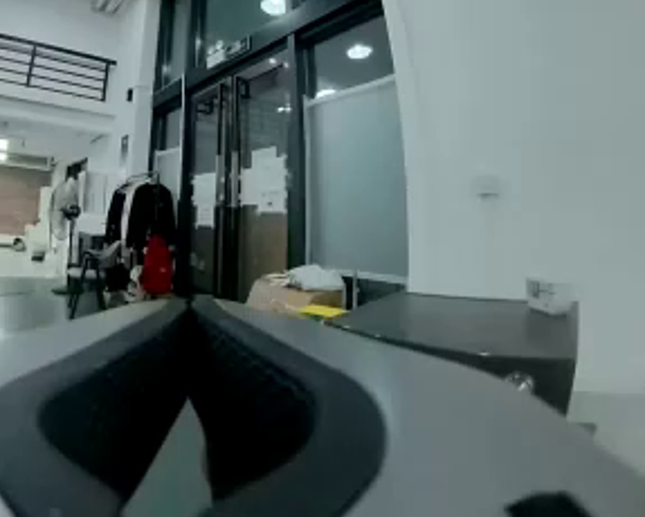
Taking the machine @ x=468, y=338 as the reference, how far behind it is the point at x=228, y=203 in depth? roughly 226 centimetres
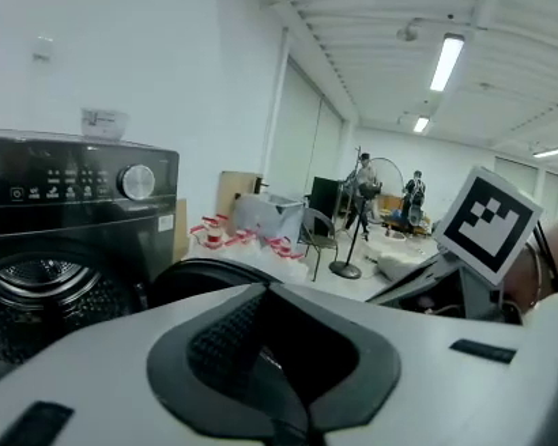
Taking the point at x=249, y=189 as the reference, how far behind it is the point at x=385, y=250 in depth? roughly 83 centimetres
